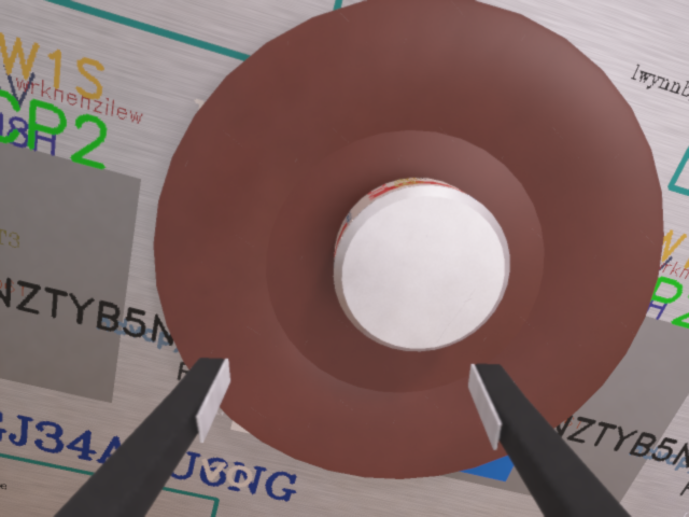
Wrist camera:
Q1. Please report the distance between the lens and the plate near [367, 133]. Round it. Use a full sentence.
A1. Measured from the camera, the plate near [367, 133] is 21 cm away.

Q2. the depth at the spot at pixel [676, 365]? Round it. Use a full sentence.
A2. The spot at pixel [676, 365] lies at roughly 26 cm from the camera.

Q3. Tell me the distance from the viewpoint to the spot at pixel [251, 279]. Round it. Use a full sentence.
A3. The distance from the camera to the spot at pixel [251, 279] is 23 cm.

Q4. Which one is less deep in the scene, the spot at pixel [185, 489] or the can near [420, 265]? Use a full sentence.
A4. Comparing how far the spot at pixel [185, 489] and the can near [420, 265] are from the camera, the nearer is the can near [420, 265].

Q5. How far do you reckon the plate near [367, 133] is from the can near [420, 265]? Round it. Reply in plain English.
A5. Straight-line distance, the plate near [367, 133] to the can near [420, 265]: 7 cm.

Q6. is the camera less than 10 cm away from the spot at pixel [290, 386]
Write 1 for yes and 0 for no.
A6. 0

